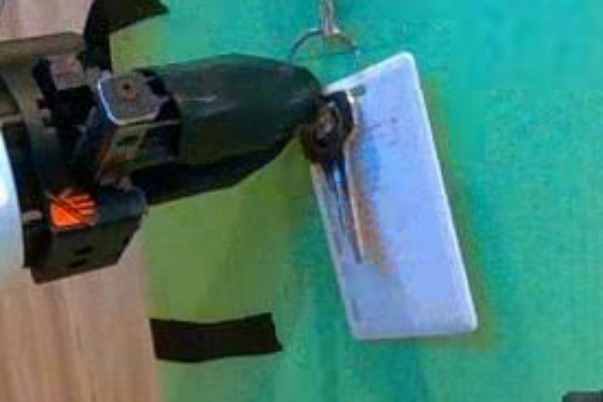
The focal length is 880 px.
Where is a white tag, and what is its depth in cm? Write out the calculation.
Pixel: (407, 291)
Edges: (353, 78), (416, 337)
Apparent size = √((416 - 353)² + (337 - 78)²) = 267 px
Physical size ≈ 8.3 cm
Depth = focal length × physical size / apparent size = 880 × 8.3 / 267 = 27.4 cm
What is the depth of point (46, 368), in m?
0.673
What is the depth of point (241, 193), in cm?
31.2
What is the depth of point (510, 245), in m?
0.257
